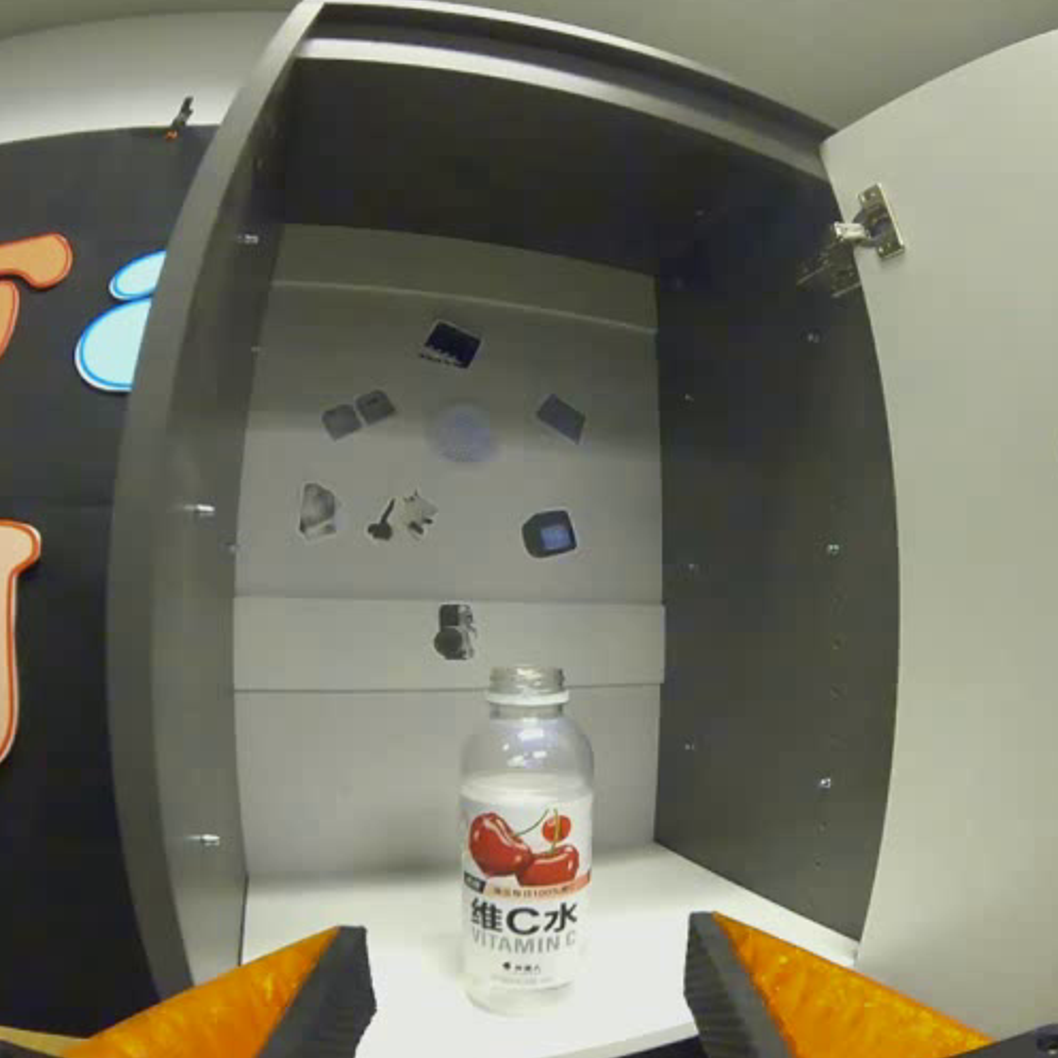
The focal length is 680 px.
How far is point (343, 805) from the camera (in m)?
0.49
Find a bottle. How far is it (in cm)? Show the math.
Pixel: (529, 750)
Edges: (463, 840), (590, 840)
Size in pixels = 590 - 463 = 127 px
Physical size ≈ 5.8 cm
Distance = focal length × physical size / size in pixels = 680 × 5.8 / 127 = 31.1 cm
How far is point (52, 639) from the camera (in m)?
0.57
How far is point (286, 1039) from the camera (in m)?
0.09
